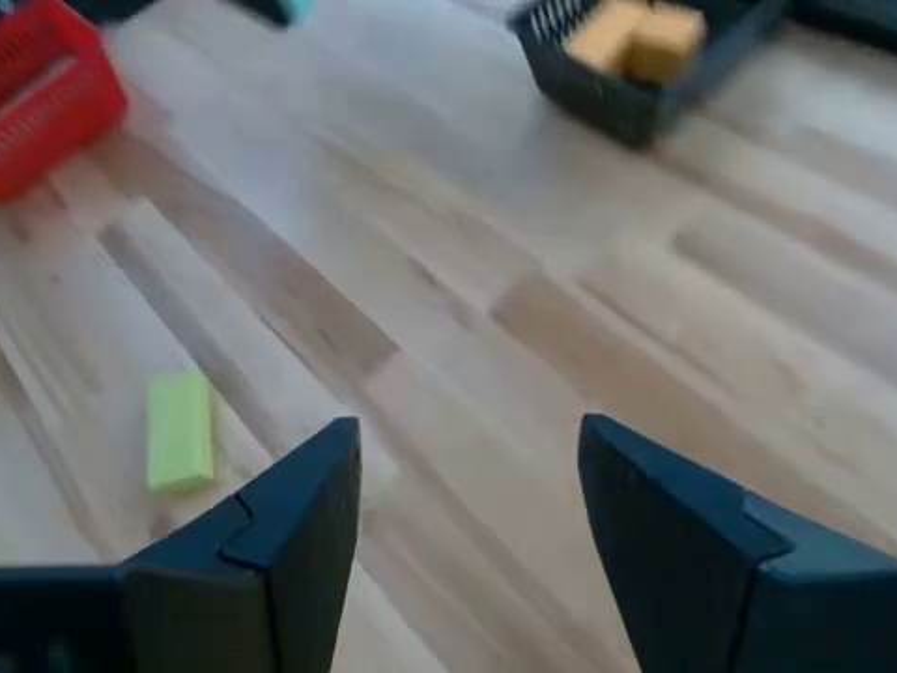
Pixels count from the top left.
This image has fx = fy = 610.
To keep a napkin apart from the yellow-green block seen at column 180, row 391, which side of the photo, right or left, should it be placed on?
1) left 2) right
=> 2)
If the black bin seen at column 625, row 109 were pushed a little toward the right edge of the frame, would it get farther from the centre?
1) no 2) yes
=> 2)
